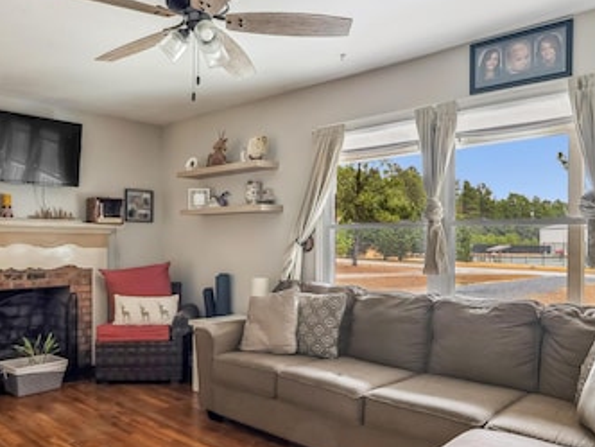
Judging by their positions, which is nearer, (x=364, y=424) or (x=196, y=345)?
(x=364, y=424)

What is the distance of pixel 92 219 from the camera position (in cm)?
503

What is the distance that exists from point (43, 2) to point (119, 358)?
284cm

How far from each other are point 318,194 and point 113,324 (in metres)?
2.15

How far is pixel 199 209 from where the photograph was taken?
190 inches

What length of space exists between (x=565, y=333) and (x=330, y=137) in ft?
7.11

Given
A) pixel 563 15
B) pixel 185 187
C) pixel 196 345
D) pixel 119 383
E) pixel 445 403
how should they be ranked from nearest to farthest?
pixel 445 403
pixel 563 15
pixel 196 345
pixel 119 383
pixel 185 187

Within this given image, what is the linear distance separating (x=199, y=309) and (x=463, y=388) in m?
2.94

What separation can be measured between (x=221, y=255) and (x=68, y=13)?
8.79 ft

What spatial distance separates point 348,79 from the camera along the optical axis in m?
4.14

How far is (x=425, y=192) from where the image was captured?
12.2ft

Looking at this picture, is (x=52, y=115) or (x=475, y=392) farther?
(x=52, y=115)

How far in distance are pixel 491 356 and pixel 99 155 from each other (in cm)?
406

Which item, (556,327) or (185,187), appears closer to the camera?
(556,327)

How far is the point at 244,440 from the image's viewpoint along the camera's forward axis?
324cm

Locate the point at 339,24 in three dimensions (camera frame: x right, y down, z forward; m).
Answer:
(0.17, -0.86, 2.36)

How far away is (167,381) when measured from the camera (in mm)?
4460

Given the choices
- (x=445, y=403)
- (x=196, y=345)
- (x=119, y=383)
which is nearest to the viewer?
(x=445, y=403)

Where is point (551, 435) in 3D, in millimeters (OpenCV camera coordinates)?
(1004, 847, 2174)

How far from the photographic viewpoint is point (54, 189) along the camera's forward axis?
15.9 ft

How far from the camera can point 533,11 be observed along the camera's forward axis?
10.1 ft

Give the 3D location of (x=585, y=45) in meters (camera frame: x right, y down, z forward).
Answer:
(1.57, -0.97, 3.11)

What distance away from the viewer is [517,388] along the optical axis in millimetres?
2828
